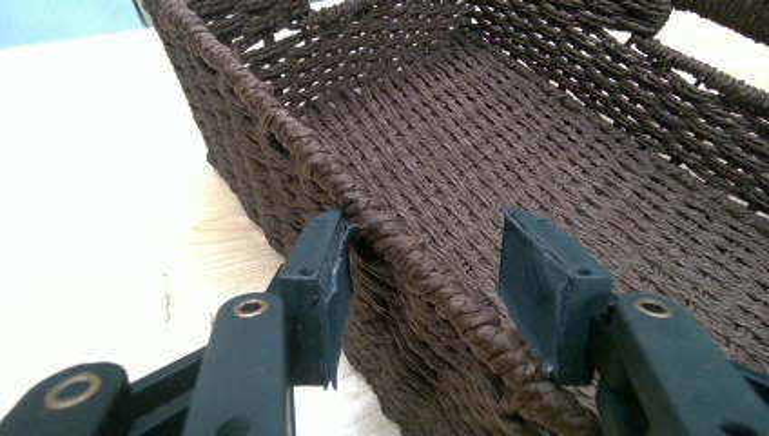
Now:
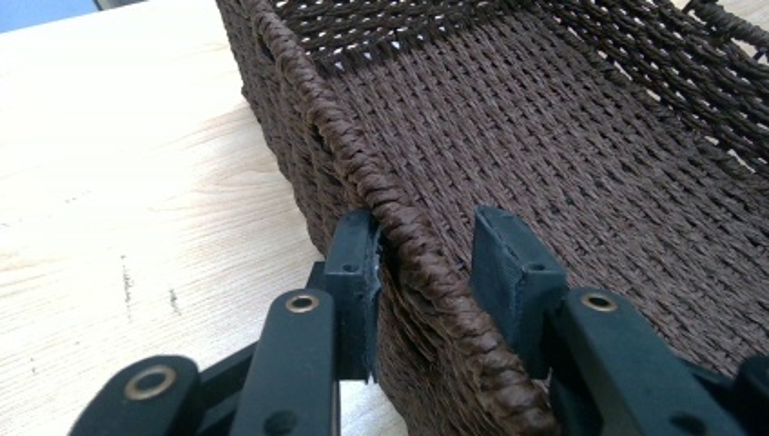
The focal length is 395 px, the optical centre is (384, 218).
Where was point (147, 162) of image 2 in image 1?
[194, 180]
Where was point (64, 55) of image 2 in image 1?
[120, 67]
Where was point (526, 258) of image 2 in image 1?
on the gripper
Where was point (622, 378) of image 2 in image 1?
on the gripper
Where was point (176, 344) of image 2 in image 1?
hidden
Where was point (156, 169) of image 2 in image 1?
[202, 188]
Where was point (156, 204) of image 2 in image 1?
[201, 223]
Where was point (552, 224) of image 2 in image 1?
hidden
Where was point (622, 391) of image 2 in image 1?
on the gripper
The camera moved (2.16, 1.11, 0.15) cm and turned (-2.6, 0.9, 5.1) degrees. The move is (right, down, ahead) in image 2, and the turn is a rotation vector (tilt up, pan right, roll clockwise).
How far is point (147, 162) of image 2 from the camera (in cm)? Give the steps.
In image 1: (194, 180)
Lens distortion: small
Corrected for the turn = (194, 180) rotated by (2.6, -0.9, -5.1) degrees = (182, 179)
Parallax in x = 182 − 147 = 35 px
Pixels from centre = 182 − 384 = -202 px
Depth = (focal length × move right − pixels from centre × move ahead) / parallax = (395 × 2.16 − (-202) × 0.15) / 35 = (853.2 − (-30.3)) / 35 = 883.5 / 35 = 25.2 cm
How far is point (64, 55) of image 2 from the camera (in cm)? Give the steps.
In image 1: (120, 67)
Lens distortion: small
Corrected for the turn = (120, 67) rotated by (2.6, -0.9, -5.1) degrees = (93, 70)
Parallax in x = 93 − 64 = 29 px
Pixels from centre = 93 − 384 = -291 px
Depth = (focal length × move right − pixels from centre × move ahead) / parallax = (395 × 2.16 − (-291) × 0.15) / 29 = (853.2 − (-43.65)) / 29 = 896.85 / 29 = 30.9 cm
